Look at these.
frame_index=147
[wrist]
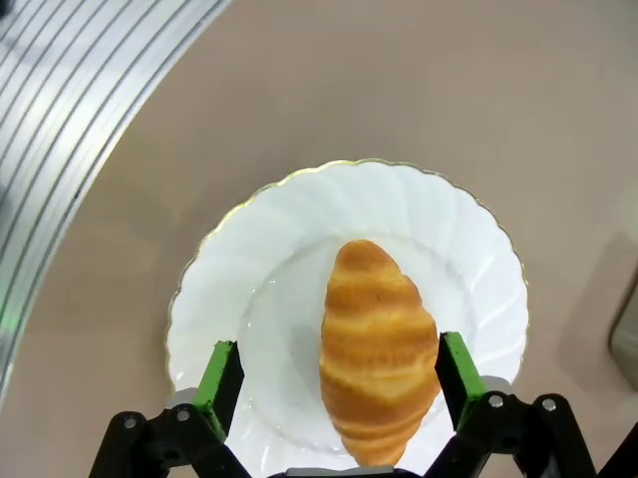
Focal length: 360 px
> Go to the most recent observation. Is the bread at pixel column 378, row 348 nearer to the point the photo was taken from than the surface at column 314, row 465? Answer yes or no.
Yes
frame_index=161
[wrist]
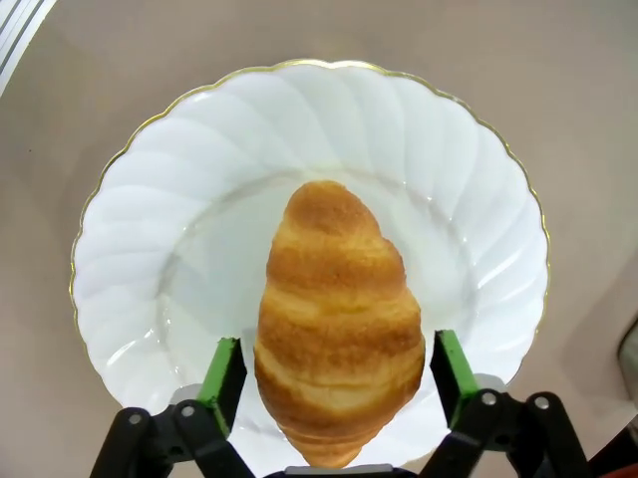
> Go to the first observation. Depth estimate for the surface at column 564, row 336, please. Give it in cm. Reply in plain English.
The camera is separated from the surface at column 564, row 336 by 23.0 centimetres.
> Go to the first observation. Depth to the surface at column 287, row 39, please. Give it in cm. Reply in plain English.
As far as I can tell, the surface at column 287, row 39 is 17.9 centimetres from the camera.
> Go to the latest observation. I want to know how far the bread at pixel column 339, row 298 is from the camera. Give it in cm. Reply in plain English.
From the lens, the bread at pixel column 339, row 298 is about 11.3 centimetres away.
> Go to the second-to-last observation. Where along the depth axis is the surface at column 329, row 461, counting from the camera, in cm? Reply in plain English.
From where the picture was taken, the surface at column 329, row 461 is about 20.4 centimetres away.
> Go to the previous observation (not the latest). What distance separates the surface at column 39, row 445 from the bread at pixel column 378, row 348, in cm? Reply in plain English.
The estimated distance from the bread at pixel column 378, row 348 to the surface at column 39, row 445 is 27.1 centimetres.
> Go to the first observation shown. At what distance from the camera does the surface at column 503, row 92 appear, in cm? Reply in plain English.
The depth of the surface at column 503, row 92 is 19.9 centimetres.
